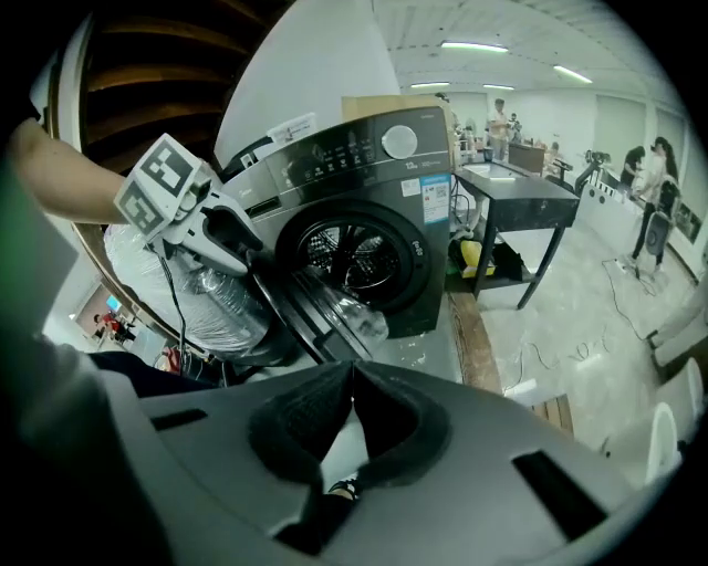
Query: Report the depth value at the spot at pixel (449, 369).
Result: That's 0.625 meters.
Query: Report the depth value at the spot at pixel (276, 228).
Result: That's 0.425 meters.
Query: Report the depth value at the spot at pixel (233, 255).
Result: That's 0.192 meters.
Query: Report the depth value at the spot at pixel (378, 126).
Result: That's 0.244 meters.
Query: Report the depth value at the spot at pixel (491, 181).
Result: That's 0.575 meters.
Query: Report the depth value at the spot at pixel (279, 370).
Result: That's 0.837 meters.
